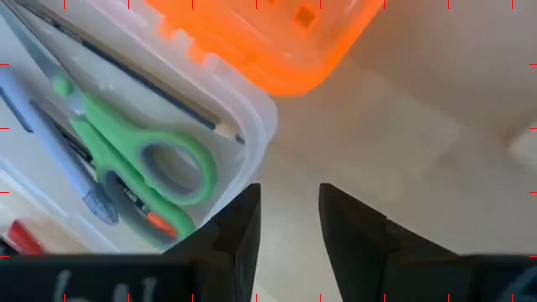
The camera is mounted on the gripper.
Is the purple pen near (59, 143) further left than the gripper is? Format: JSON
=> {"answer": true}
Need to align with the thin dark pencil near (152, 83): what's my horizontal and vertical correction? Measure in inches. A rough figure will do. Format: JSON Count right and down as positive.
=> {"right_in": -3, "down_in": -2}
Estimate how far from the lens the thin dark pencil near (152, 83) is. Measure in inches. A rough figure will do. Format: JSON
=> {"answer_in": 5}
